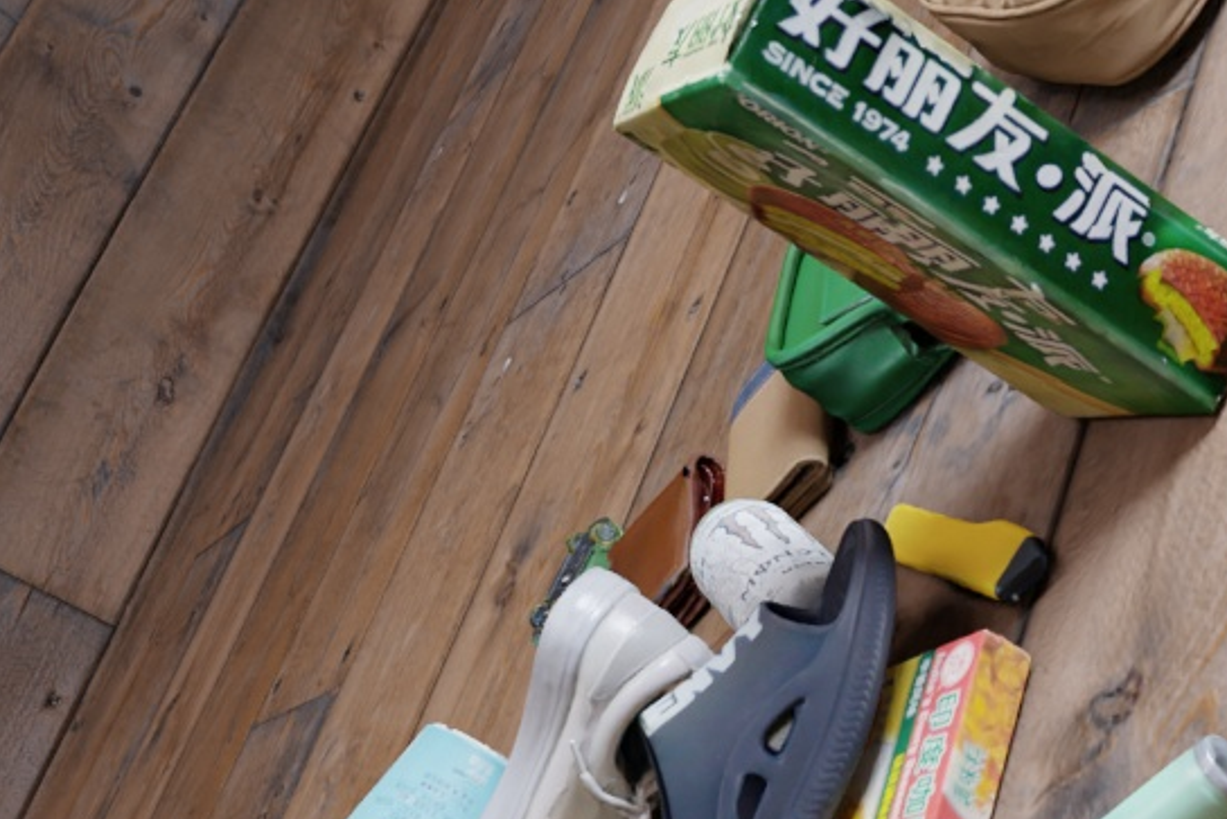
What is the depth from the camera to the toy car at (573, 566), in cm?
126.3
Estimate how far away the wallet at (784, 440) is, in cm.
111.5
